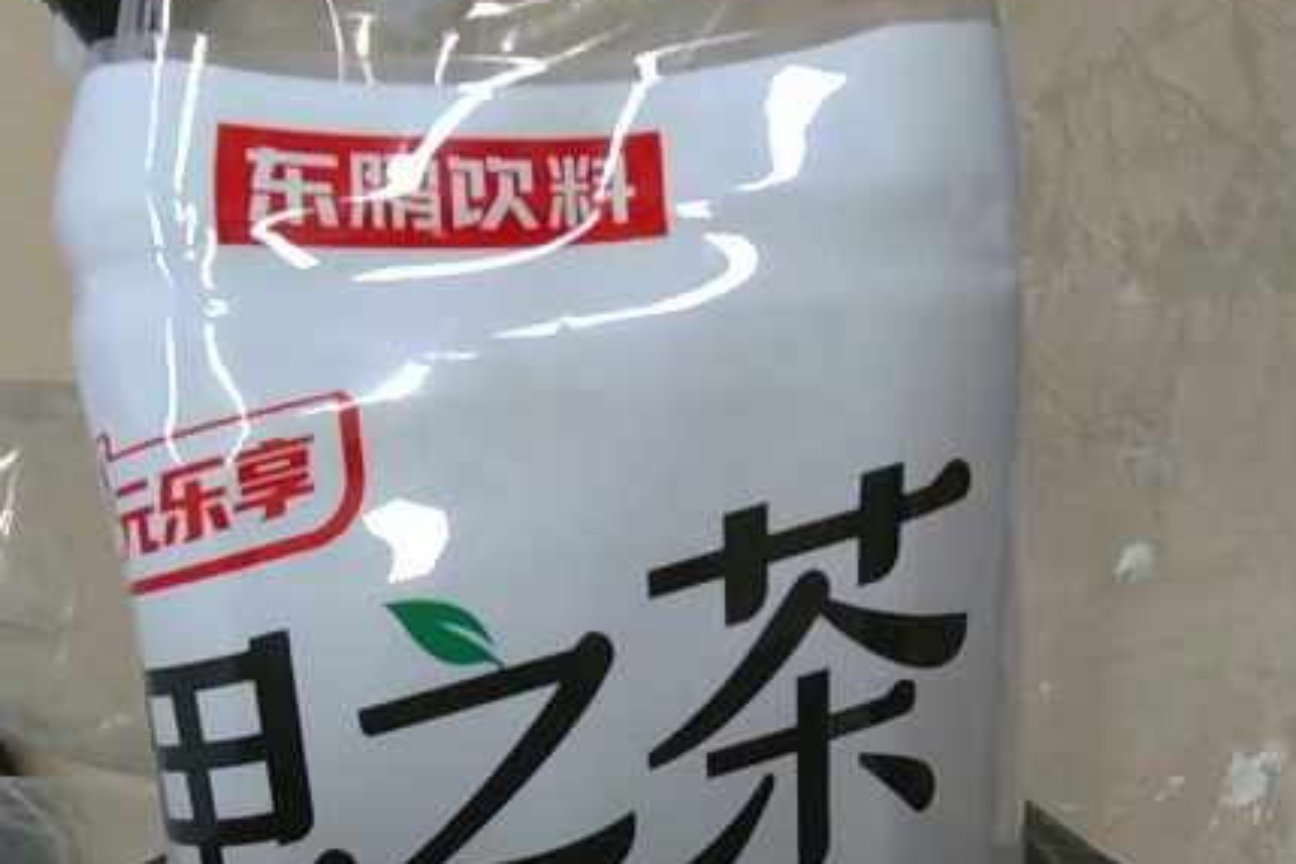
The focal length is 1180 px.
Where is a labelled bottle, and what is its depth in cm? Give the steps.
Location: (536, 219)
Edge pixels: (131, 583), (1010, 583)
Size in pixels = 1010 - 131 = 879 px
Actual size ≈ 5.8 cm
Distance = focal length × actual size / size in pixels = 1180 × 5.8 / 879 = 7.8 cm
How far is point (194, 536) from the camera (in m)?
0.072
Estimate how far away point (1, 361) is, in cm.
45.7
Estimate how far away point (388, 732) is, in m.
0.074
